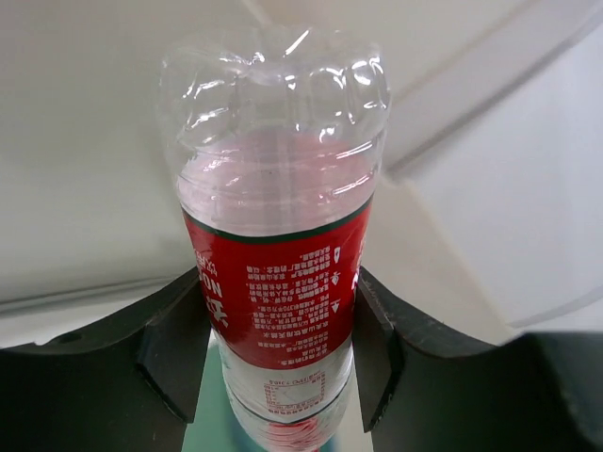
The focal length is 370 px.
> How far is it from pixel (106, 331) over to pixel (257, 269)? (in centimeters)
I'd say 3.6 centimeters.
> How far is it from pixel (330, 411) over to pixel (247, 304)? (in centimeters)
I'd say 6.6 centimeters.
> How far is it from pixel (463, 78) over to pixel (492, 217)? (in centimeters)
I'd say 44.0 centimeters.
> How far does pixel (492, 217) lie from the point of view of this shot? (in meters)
I'd estimate 1.029 meters.
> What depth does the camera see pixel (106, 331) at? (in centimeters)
It's roughly 7.9 centimeters from the lens.
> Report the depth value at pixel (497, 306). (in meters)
Roughly 0.767 meters.
